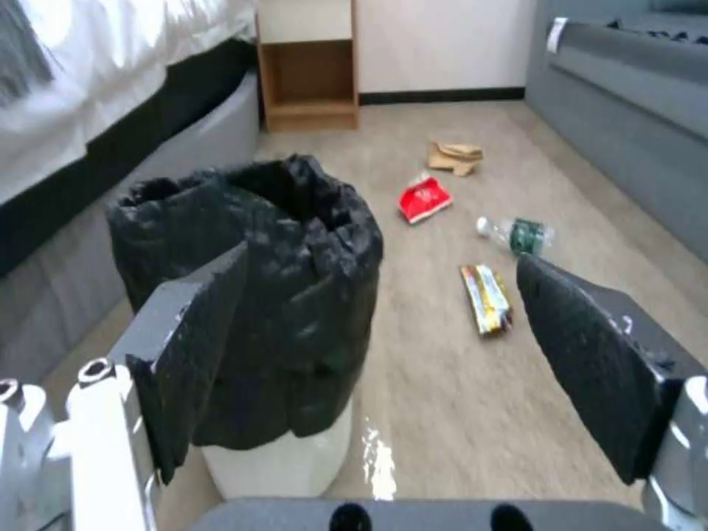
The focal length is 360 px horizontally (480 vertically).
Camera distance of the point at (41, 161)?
Measured from the camera, the point at (41, 161) is 49.8 centimeters away.
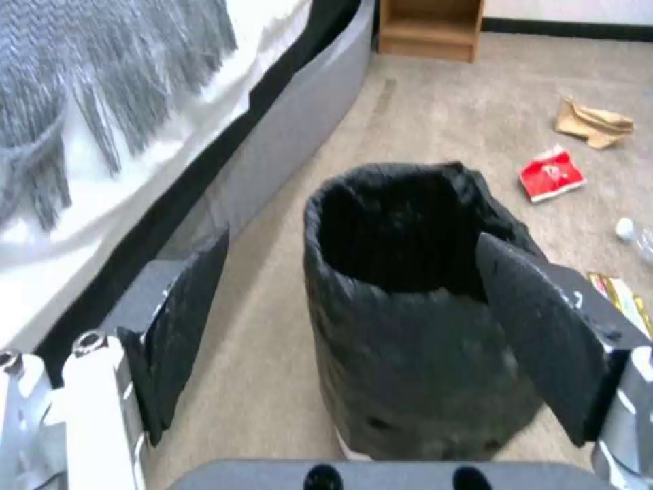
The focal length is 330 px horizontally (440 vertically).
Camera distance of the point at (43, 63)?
Measured from the camera, the point at (43, 63) is 25.6 centimeters away.
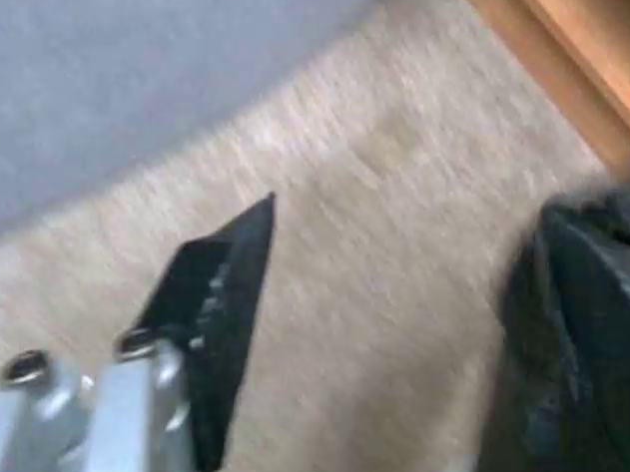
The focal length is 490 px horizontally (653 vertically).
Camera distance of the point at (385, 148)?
Measured from the camera, the point at (385, 148) is 49.6 centimeters away.
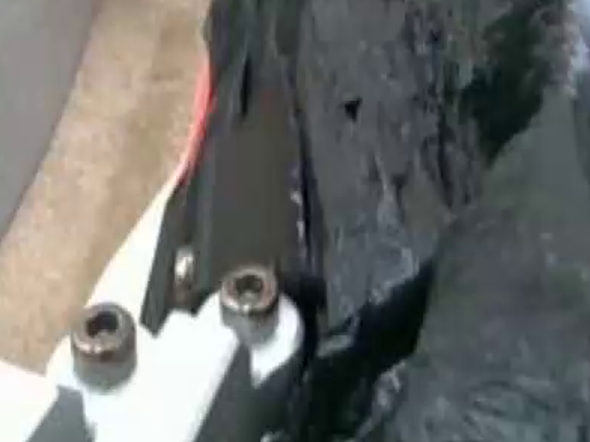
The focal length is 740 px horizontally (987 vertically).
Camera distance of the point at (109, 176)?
Measured from the camera, the point at (109, 176) is 69.9 centimeters away.
